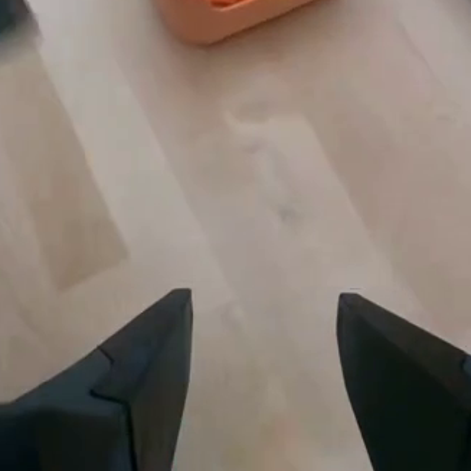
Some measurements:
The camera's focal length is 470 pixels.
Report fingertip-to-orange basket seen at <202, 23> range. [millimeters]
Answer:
about 242 mm
